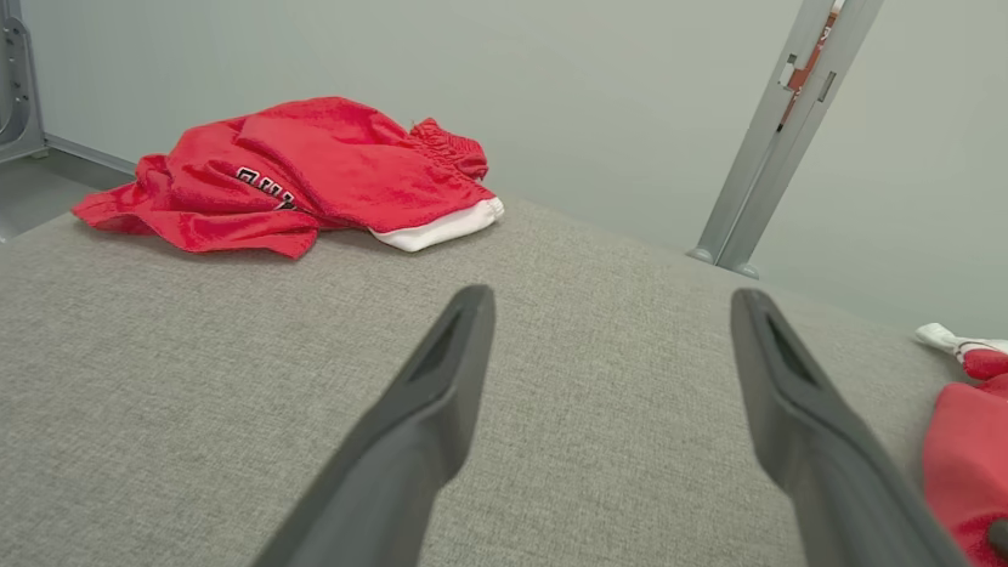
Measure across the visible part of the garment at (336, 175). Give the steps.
True size ≈ 24.4 cm
Edges: (112, 189), (486, 167)
Size in pixels = √((486 − 112)² + (189 − 167)²) = 375 px
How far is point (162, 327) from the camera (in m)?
0.254
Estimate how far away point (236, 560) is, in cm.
18.5
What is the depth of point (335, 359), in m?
0.262
